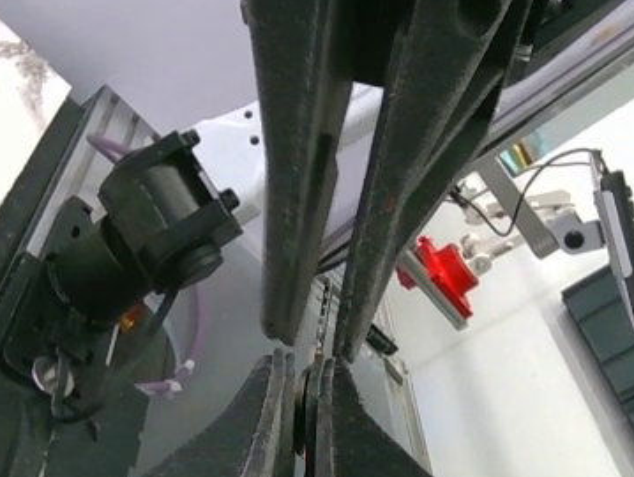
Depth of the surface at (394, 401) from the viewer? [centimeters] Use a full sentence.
The surface at (394, 401) appears at a camera distance of 91.9 centimetres.
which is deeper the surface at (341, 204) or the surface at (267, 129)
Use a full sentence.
For the surface at (341, 204) versus the surface at (267, 129), the deeper object is the surface at (341, 204).
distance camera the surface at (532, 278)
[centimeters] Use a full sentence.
The camera sees the surface at (532, 278) at a depth of 305.1 centimetres.
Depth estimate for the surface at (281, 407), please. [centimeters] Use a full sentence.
The depth at the surface at (281, 407) is 10.8 centimetres.
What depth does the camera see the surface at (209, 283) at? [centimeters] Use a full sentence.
By my estimate, the surface at (209, 283) is 69.0 centimetres from the camera.
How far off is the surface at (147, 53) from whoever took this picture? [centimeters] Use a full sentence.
Relative to the camera, the surface at (147, 53) sits at a depth of 72.5 centimetres.
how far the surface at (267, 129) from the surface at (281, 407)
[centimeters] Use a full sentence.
A straight line from the surface at (267, 129) to the surface at (281, 407) would be 6.2 centimetres long.
